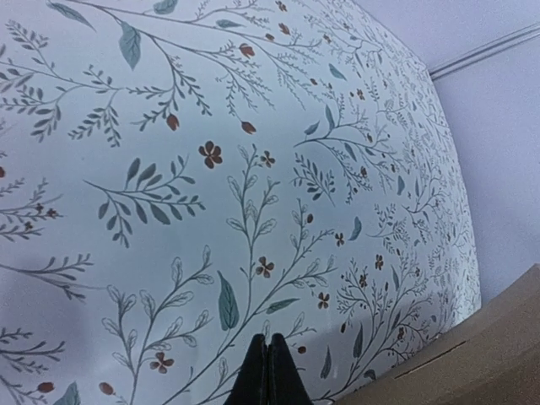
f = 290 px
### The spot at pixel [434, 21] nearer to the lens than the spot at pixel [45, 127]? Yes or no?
no

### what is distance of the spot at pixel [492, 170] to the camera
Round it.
Roughly 61 cm.

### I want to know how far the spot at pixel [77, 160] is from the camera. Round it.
Looks like 12 cm.

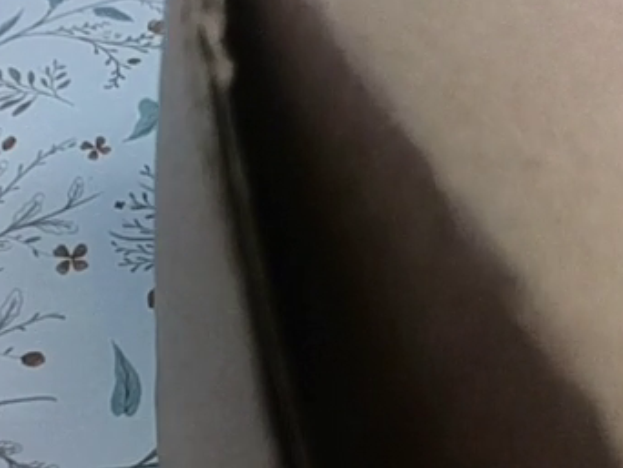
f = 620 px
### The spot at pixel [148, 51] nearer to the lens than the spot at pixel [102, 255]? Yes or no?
no

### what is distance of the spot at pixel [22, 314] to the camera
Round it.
Roughly 20 cm.

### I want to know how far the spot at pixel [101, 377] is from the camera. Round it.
Looks like 20 cm.

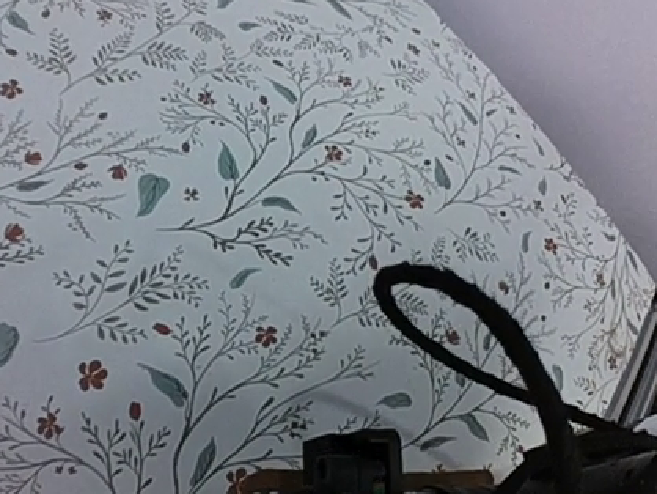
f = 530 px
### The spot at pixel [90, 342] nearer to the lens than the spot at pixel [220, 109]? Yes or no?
yes

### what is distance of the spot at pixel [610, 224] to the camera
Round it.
Roughly 57 cm.

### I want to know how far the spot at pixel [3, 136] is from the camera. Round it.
Looks like 29 cm.

